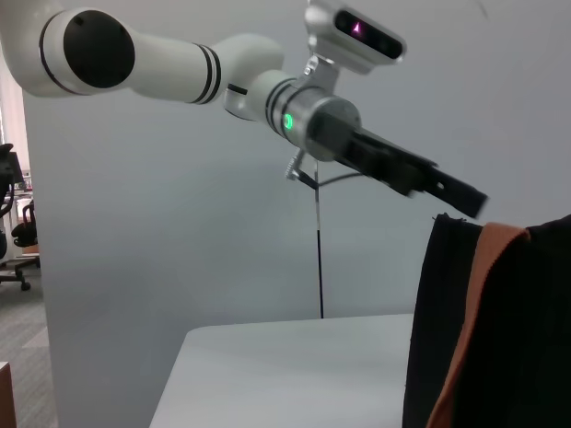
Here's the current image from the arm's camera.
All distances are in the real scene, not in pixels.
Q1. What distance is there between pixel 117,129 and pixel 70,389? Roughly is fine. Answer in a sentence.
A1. The real-world distance between pixel 117,129 and pixel 70,389 is approximately 387 mm.

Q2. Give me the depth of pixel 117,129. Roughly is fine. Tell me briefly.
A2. The depth of pixel 117,129 is 787 mm.

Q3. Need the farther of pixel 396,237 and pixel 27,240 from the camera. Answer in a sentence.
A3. Comparing pixel 396,237 with pixel 27,240, the object at greater depth is pixel 27,240.

